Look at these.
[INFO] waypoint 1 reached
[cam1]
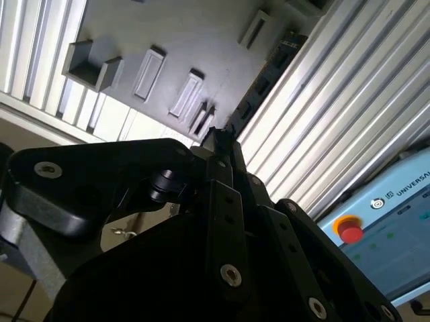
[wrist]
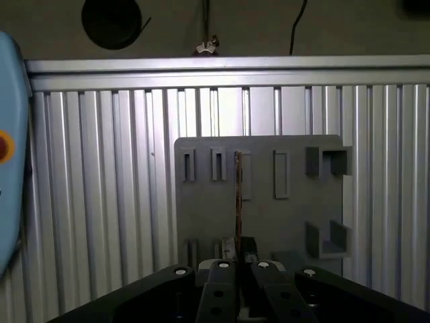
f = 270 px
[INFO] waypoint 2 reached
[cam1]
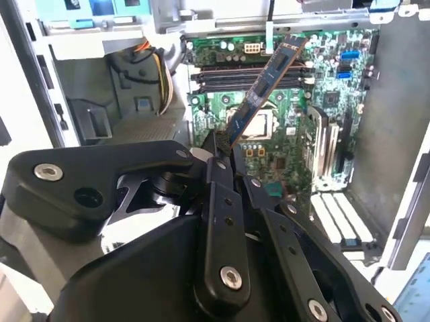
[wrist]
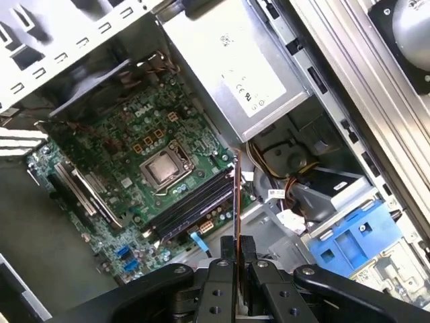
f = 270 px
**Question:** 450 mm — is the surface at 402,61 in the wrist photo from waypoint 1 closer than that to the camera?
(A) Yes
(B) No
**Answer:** A

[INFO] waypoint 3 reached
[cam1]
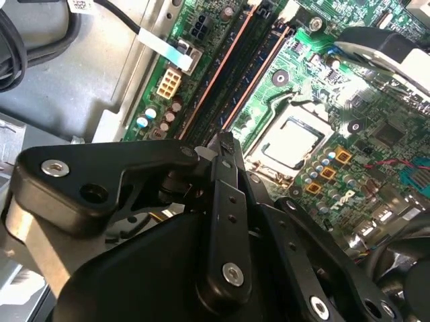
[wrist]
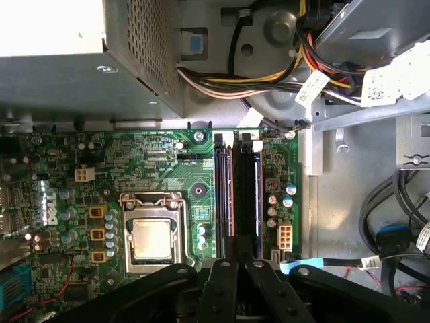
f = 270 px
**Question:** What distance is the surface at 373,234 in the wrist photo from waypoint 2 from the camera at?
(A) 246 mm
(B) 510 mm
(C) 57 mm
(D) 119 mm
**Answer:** A

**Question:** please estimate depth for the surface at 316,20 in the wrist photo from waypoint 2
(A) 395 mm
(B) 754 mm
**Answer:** A

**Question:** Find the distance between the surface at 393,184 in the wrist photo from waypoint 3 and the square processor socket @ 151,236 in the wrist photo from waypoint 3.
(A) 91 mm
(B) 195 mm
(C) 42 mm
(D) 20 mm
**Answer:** B

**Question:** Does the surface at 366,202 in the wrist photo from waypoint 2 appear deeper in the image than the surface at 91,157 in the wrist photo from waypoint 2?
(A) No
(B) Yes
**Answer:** A

